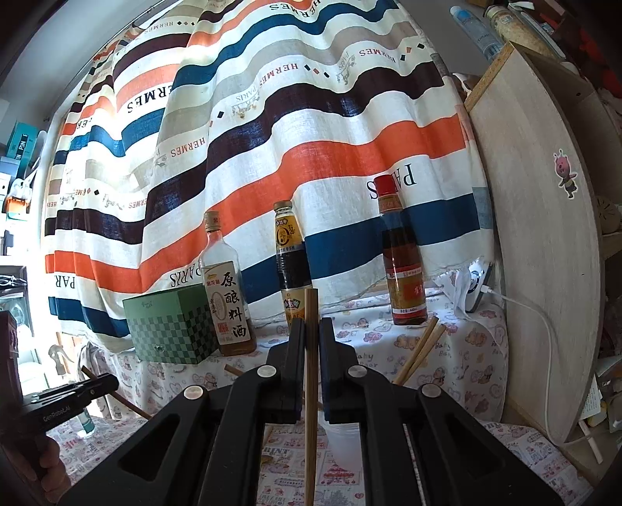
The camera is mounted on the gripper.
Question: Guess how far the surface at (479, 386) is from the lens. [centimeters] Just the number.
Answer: 30.4

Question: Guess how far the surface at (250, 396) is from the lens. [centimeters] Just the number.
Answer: 6.5

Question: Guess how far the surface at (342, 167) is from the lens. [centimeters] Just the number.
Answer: 36.6

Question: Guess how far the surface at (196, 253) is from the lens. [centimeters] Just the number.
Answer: 47.9

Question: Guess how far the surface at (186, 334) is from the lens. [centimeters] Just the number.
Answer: 35.0

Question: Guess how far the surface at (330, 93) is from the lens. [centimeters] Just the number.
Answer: 37.9

